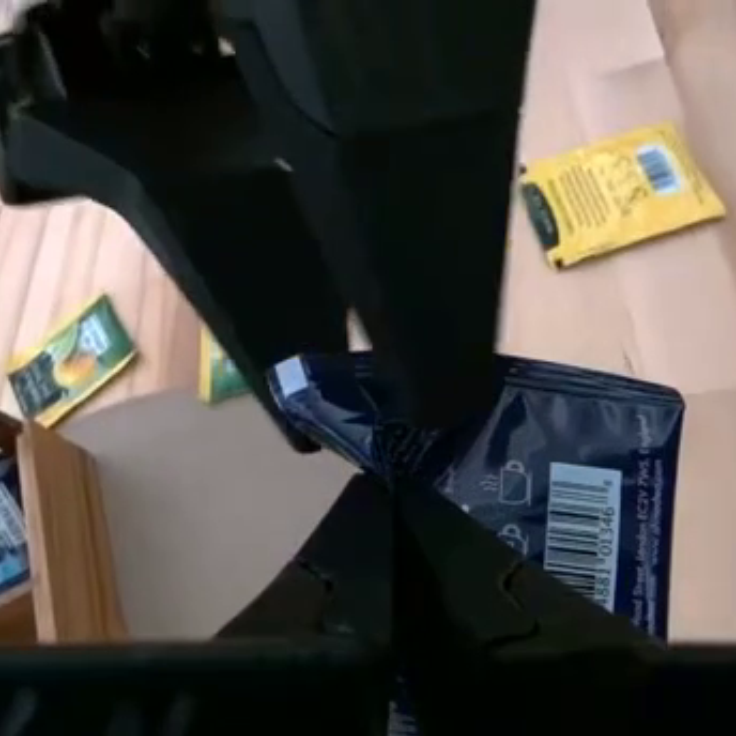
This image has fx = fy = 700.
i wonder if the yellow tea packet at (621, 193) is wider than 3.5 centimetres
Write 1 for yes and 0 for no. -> 1
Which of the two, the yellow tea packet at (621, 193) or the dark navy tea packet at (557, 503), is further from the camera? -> Farther: the yellow tea packet
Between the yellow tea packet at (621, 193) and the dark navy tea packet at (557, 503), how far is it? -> Best guess: 0.258 metres.
